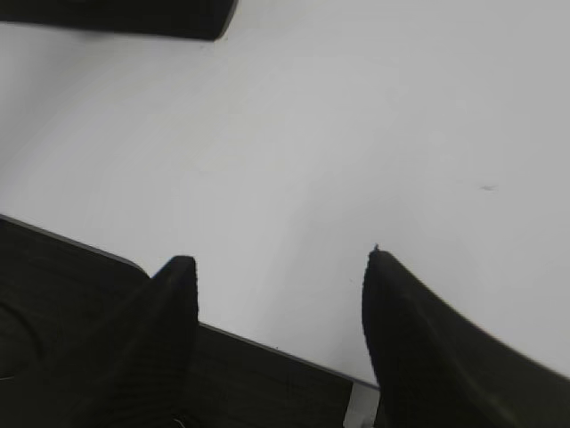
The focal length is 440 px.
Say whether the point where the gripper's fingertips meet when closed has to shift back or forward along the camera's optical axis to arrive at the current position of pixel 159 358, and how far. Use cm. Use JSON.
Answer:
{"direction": "back", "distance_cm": 3.4}

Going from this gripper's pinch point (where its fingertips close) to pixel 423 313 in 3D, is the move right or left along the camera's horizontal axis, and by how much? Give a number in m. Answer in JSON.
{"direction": "right", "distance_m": 0.028}

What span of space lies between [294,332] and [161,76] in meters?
0.209

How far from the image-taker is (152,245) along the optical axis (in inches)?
10.92

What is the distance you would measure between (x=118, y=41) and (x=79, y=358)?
325mm

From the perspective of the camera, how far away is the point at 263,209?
0.884 feet

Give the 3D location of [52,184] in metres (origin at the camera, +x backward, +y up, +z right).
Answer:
(-0.307, 0.010, -0.164)

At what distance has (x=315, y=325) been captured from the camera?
0.242 metres

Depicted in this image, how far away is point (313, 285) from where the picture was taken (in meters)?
0.250

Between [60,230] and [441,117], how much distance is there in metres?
0.266

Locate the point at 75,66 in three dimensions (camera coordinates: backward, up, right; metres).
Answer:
(-0.342, 0.102, -0.164)

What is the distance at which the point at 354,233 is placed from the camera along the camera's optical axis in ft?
0.863

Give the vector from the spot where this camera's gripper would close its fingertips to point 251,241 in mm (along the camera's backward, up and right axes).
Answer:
(-141, -1, -20)

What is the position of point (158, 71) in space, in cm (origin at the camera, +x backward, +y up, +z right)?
(-32.8, 9.4, -9.6)

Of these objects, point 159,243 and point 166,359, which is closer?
point 166,359

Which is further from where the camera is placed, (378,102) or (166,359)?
(378,102)

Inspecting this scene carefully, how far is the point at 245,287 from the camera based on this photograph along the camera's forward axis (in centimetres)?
25.1

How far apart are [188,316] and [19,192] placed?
10.41 inches

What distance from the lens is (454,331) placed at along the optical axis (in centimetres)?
8.1

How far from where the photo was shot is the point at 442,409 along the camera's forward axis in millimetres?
71

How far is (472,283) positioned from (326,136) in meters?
0.126

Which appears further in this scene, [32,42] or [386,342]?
[32,42]

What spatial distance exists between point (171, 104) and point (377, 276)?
0.247m

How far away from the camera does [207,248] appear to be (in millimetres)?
265

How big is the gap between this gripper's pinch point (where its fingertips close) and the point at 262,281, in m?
0.133
